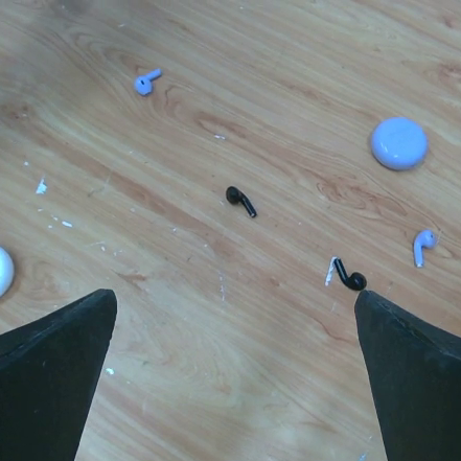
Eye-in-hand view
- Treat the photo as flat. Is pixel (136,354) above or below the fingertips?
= below
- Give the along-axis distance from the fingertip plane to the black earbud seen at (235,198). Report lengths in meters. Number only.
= 0.171
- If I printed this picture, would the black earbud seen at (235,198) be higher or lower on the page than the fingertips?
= higher
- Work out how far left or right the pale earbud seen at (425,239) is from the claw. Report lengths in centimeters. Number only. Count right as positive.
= +15.2
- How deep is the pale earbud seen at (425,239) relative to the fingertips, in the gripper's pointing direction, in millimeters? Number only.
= 143
